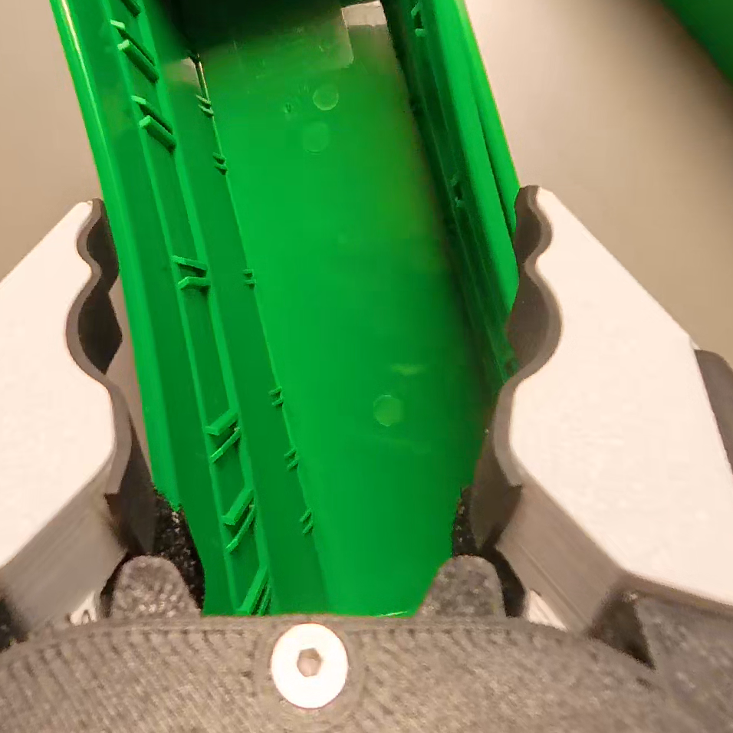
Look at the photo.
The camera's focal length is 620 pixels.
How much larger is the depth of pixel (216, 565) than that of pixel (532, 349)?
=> 6.0 cm.
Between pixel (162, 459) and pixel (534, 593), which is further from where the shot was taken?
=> Pixel (162, 459).
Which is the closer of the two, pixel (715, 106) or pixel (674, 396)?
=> Pixel (674, 396).
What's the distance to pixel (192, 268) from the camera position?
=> 17.4 cm.
